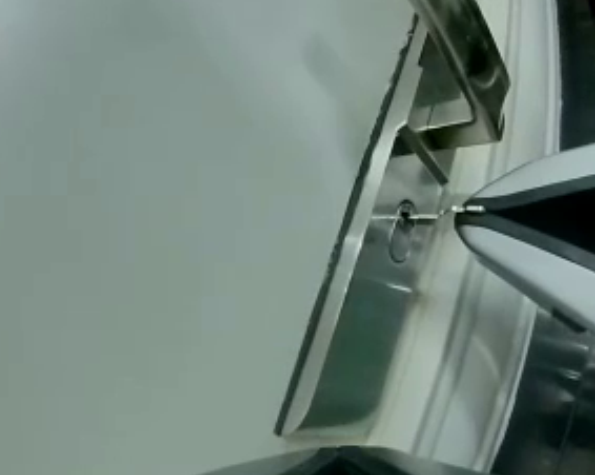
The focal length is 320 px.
**Which is closer to where the photo was taken from, the point at 139,473 or the point at 392,242?**
the point at 139,473

**Measure the straight-line distance from the small key at 421,217 to the point at 476,13. (in centimetres)**
11.5 centimeters

**distance from camera to the small key at 421,217 in centimetres?**
19.0 centimeters

**Does the point at 408,66 lie farther from the camera than the point at 53,349?**
yes

**At what distance from the camera does the point at 476,13 appear in centimetres?**
11.6 centimeters

**What depth does the camera see the point at 255,417 at in centimetres?**
13.4 centimeters

**Range to the point at 509,188 in centimetres?**
13.0 centimeters

